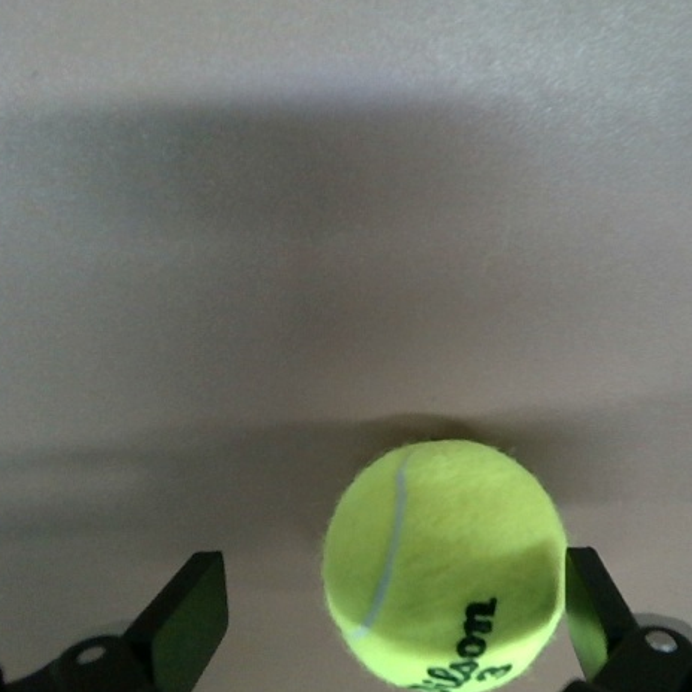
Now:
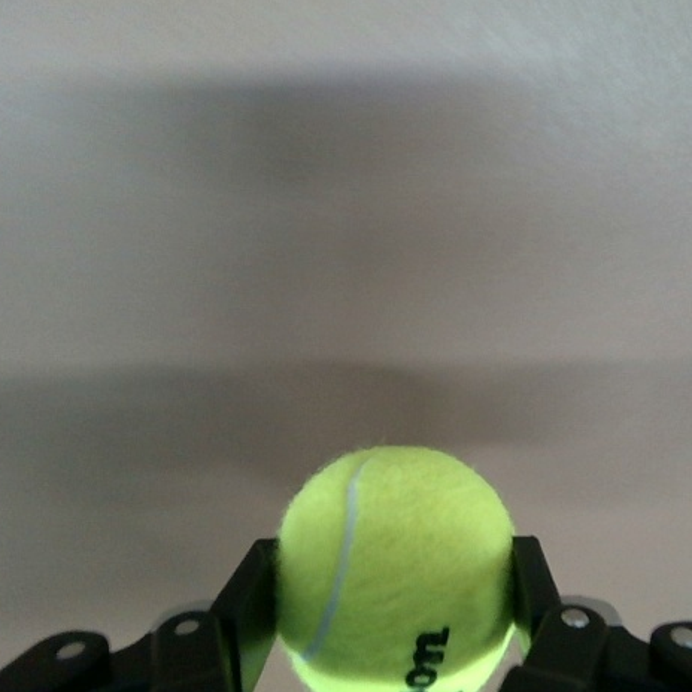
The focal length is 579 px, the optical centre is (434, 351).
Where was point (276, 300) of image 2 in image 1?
[180, 326]
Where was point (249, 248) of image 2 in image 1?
[140, 261]
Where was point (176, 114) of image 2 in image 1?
[26, 87]
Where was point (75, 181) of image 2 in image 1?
out of view
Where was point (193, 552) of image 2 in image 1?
hidden
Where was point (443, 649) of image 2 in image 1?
moved
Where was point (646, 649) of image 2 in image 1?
on the gripper
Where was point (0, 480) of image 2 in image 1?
out of view
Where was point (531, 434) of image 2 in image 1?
hidden
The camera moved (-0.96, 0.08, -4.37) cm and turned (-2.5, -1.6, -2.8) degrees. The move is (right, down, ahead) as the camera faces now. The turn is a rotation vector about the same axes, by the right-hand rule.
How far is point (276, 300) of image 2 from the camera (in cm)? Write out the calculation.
Same point in image 1: (180, 326)
Lens distortion: small
Without the rotation = (180, 326) rotated by (2.5, 1.6, 2.8) degrees = (200, 289)
Shift in x = 200 - 276 = -76 px
Pixels from centre = 200 - 434 = -234 px
Depth = (focal length * move right - pixels from centre * move ahead) / shift = (579 * (-0.96) - (-234) * (-4.37)) / (-76) = (-555.84 - 1022.58) / (-76) = -1578.42 / (-76) = 20.8 cm
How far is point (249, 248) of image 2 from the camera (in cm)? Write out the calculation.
Same point in image 1: (140, 261)
Lens distortion: small
Without the rotation = (140, 261) rotated by (2.5, 1.6, 2.8) degrees = (163, 223)
Shift in x = 163 - 249 = -86 px
Pixels from centre = 163 - 434 = -271 px
Depth = (focal length * move right - pixels from centre * move ahead) / shift = (579 * (-0.96) - (-271) * (-4.37)) / (-86) = (-555.84 - 1184.27) / (-86) = -1740.11 / (-86) = 20.2 cm
